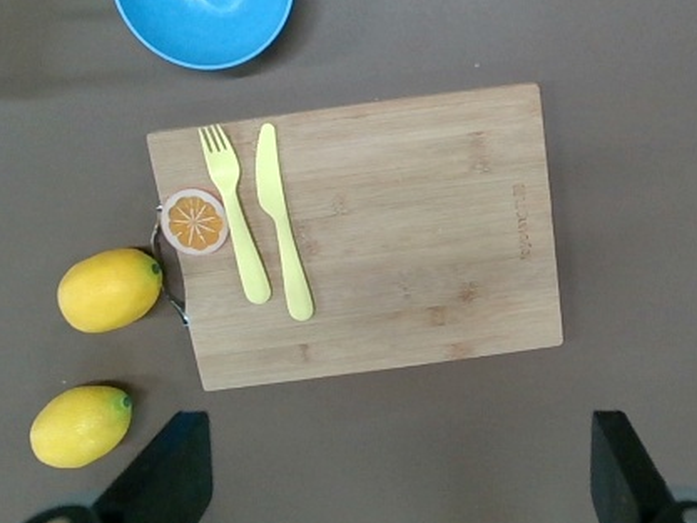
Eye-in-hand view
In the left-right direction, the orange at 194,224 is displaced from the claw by 20.1 cm left.
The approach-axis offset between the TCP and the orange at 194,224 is 38.4 cm.
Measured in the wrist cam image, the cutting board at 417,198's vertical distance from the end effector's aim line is 1.3 cm up.
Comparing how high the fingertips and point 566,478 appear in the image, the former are higher.
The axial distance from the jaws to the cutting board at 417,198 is 39.2 cm.
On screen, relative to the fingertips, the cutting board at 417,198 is higher.
